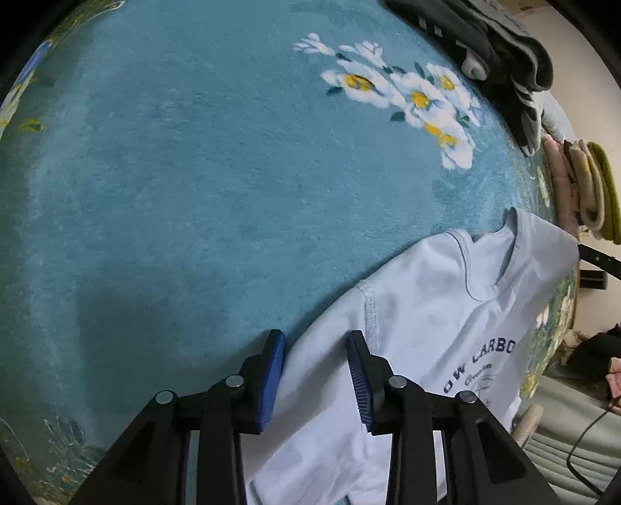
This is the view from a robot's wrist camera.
The white T-shirt located at <419, 311> vs the teal floral blanket located at <194, 175>: is the first one nearer the camera? Answer yes or no.
No.

